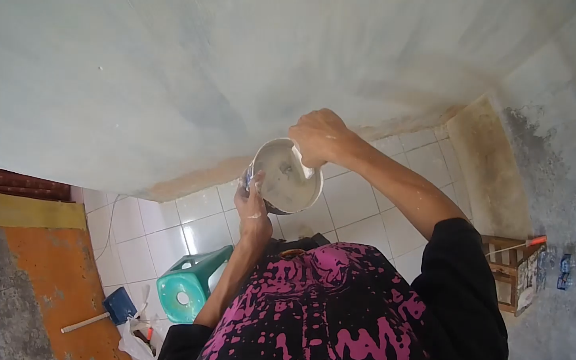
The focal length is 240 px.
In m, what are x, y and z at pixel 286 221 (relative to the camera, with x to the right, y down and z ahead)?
(-0.005, 0.237, 1.401)

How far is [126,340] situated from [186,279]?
0.84m

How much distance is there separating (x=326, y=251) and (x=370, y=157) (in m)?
0.17

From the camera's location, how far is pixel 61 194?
121.7cm

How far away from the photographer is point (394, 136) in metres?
1.42

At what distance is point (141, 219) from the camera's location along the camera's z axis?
135.5 centimetres

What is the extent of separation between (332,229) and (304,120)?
1061 millimetres

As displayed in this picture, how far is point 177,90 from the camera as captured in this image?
1.537 feet

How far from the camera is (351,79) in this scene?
2.137 ft

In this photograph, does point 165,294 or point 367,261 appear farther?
point 165,294

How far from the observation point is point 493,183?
1.11 m

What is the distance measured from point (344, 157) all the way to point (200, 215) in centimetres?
127.1

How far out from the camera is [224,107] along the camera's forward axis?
0.61 meters

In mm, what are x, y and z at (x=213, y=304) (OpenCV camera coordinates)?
(-132, 225, 383)

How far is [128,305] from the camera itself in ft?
4.07

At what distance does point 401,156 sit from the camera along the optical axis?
1449mm

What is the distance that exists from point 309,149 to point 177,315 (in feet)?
3.15

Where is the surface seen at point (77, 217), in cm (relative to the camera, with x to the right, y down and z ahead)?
(-148.1, 25.8, 123.4)

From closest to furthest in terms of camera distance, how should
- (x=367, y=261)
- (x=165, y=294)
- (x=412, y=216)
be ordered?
(x=412, y=216)
(x=367, y=261)
(x=165, y=294)

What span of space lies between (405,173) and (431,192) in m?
0.05

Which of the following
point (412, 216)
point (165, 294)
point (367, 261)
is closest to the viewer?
point (412, 216)

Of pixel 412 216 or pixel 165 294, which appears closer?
pixel 412 216
